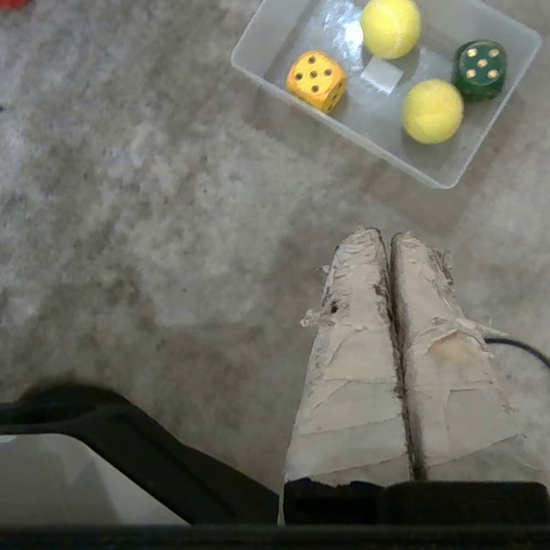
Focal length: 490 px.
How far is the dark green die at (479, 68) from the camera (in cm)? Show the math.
Physical size ~ 6.0 cm
Opposite edges: (479, 40), (479, 101)
Size in pixels = 101 - 40 = 61 px
Distance = focal length * physical size / size in pixels = 490 * 6.0 / 61 = 48.2 cm
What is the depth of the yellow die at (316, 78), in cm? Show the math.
Physical size ~ 5.9 cm
Opposite edges: (294, 64), (341, 94)
Size in pixels = sqrt((341 - 294)**2 + (94 - 64)**2) = 56 px
Distance = focal length * physical size / size in pixels = 490 * 5.9 / 56 = 51.6 cm
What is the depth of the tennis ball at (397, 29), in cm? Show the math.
Physical size ~ 6.2 cm
Opposite edges: (362, 29), (420, 29)
Size in pixels = 420 - 362 = 58 px
Distance = focal length * physical size / size in pixels = 490 * 6.2 / 58 = 52.4 cm
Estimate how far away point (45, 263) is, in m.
0.593
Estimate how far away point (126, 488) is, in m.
0.334
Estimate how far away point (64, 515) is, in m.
0.339
